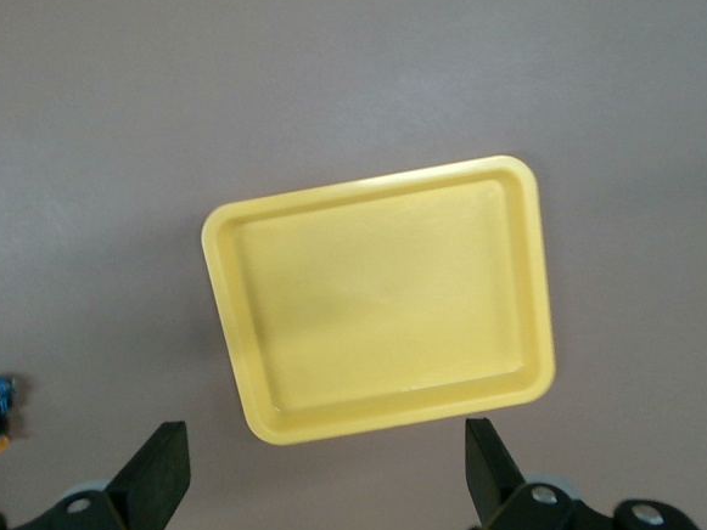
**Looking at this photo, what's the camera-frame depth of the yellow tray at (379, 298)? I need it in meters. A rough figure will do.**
0.51 m

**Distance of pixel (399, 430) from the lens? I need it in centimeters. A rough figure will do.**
54 cm

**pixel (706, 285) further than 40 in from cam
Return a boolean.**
False

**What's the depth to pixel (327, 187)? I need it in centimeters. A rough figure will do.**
46 cm

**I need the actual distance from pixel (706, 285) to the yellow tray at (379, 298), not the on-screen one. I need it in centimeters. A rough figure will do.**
36 cm

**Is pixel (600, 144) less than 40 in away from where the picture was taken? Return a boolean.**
True

